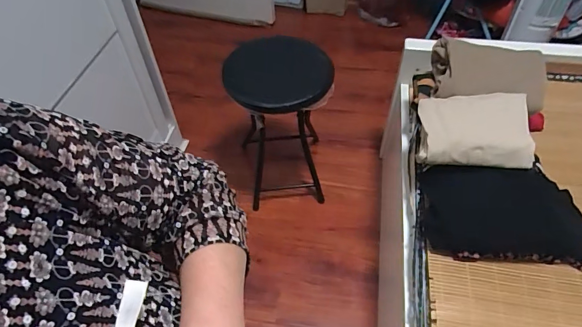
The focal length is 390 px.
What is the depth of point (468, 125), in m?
0.758
